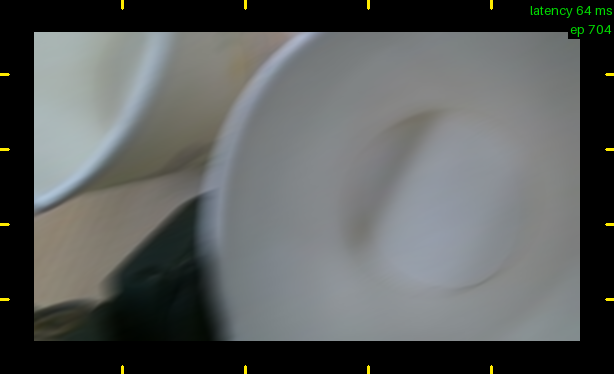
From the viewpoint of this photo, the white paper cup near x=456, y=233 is 12.6 centimetres away.
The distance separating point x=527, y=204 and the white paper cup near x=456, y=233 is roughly 2.0 centimetres.
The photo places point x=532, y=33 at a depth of 7.2 centimetres.
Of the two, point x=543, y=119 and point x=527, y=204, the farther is point x=527, y=204.
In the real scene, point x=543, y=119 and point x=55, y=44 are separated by 12.8 centimetres, point to point.
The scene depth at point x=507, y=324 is 9.5 centimetres.
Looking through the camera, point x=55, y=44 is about 14.3 centimetres away.
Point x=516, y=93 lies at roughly 9.1 centimetres from the camera.
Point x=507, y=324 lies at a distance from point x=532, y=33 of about 5.8 centimetres.
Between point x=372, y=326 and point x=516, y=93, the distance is 5.7 centimetres.
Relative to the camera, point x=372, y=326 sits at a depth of 10.2 centimetres.
